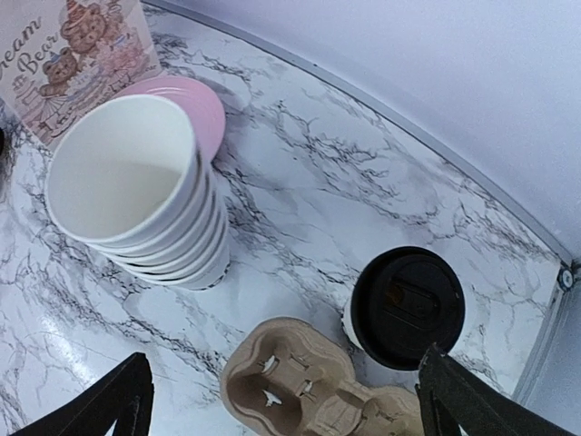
Q1. Would denying that the brown pulp cup carrier at <289, 385> is to the left of the black lid at <408, 308> be a mistake?
A1. yes

Q2. From the camera's view, is it false that the black lid at <408, 308> is to the right of the gripper?
A2. no

Q3. Which is safer from a crop that removes the top part of the photo, the brown pulp cup carrier at <289, 385> or the black lid at <408, 308>?
A3. the brown pulp cup carrier

Q4. If pixel rows were numbered from the bottom of the photo upward, which of the brown pulp cup carrier at <289, 385> or the black lid at <408, 308> would sit on a lower-numbered row?
A4. the brown pulp cup carrier

